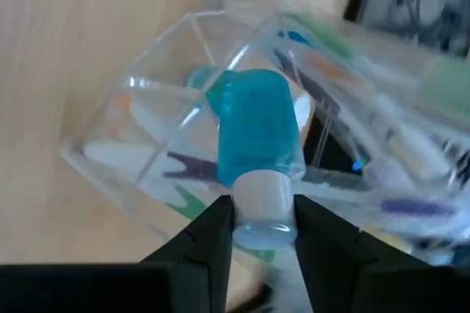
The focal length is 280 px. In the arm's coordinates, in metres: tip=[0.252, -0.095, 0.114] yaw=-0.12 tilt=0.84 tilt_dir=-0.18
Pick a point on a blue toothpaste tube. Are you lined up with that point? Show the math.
Blue toothpaste tube: pixel (253, 122)
Going straight down, the gripper lands at: (110, 136)
Gap right in the picture ~ 0.005 m
Gap up in the picture ~ 0.031 m
Picture right, in the arm's axes = (cos(yaw), sin(yaw)) = (cos(-0.12), sin(-0.12)) = (0.993, -0.120)
Picture up, in the arm's axes = (-sin(yaw), cos(yaw)) = (0.120, 0.993)
Move = gap right * picture right + gap up * picture up = 0.005 * (0.993, -0.120) + 0.031 * (0.120, 0.993) = (0.009, 0.030) m
New position = tip + move = (0.252, -0.095) + (0.009, 0.030) = (0.261, -0.065) m
Distance to move = sqrt(0.009**2 + 0.030**2) = 0.031 m
Lined up (within 0.02 m)? 0.031 >= 0.02, so no
